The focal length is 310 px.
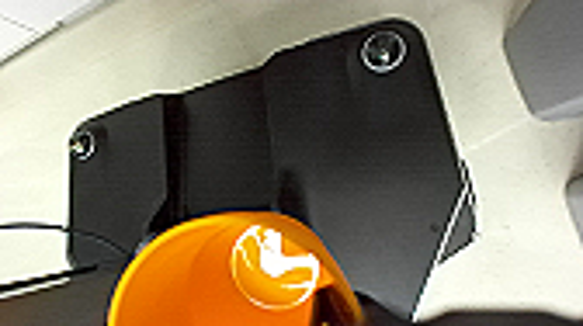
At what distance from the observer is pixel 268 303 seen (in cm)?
18.5

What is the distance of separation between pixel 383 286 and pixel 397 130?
19.4 cm

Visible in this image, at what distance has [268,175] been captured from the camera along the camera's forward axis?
18.57 inches

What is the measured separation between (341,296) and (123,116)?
566 mm

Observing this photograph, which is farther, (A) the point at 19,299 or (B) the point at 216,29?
(B) the point at 216,29

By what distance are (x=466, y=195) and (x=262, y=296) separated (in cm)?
29.1

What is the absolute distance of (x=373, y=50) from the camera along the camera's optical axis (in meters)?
0.416

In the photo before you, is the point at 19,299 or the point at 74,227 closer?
the point at 19,299

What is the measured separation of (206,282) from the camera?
0.173m

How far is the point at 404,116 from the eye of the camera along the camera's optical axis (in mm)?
402

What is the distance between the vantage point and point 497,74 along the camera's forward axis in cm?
61.9

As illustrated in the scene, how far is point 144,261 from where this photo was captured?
0.428 ft

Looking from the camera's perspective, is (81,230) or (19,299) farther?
(81,230)

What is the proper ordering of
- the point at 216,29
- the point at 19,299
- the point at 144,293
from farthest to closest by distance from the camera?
1. the point at 216,29
2. the point at 19,299
3. the point at 144,293

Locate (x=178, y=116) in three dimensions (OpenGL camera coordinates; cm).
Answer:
(-20.1, 8.4, -56.1)

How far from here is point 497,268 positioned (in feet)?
1.975

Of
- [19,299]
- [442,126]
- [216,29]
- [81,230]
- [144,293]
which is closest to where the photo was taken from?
[144,293]

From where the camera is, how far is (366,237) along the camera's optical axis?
39.4 cm

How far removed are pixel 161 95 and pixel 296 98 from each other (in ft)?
0.839

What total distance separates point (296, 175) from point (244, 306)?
0.854 ft

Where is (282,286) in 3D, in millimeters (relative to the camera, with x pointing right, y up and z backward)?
(-5, -77, -194)

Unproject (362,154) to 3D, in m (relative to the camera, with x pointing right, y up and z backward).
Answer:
(0.094, 0.012, -0.412)

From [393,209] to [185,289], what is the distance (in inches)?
11.52
